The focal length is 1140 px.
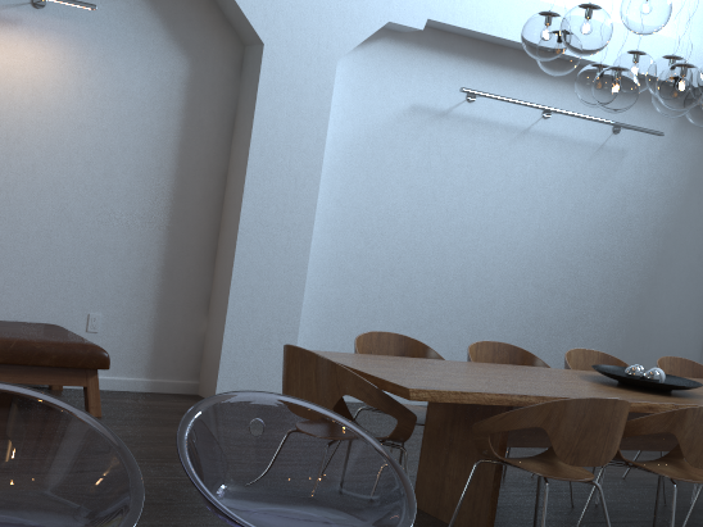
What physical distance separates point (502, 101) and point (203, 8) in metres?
2.73

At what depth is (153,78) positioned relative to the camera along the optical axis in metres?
7.84

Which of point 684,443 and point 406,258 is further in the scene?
point 406,258

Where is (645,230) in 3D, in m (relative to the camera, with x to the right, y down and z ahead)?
(2.67, -0.30, 10.43)

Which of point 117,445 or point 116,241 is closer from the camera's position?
point 117,445

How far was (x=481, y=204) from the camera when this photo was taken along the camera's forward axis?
9435 millimetres

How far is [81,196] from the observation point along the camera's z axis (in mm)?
7658

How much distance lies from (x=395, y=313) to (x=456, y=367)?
3.24m

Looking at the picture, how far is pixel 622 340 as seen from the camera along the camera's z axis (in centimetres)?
1044

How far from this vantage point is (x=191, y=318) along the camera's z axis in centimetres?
818

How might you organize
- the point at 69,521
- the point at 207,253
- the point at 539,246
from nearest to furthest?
1. the point at 69,521
2. the point at 207,253
3. the point at 539,246

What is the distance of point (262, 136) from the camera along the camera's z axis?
26.2ft

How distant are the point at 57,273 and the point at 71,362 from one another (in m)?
1.03

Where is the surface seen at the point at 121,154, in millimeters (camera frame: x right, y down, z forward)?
(-1581, -748, 7775)

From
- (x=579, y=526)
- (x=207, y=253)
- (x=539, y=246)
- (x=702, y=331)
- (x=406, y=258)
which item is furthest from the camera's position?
(x=702, y=331)

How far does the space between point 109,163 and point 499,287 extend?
3.57 m

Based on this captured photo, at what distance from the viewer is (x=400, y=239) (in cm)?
905

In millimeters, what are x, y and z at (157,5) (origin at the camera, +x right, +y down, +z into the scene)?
(-1332, -1764, 7794)

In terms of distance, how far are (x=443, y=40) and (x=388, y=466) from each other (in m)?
6.94

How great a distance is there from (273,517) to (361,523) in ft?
0.61

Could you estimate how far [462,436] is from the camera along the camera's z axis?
18.4 feet

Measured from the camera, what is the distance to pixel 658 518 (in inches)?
255

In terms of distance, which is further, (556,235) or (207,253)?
(556,235)
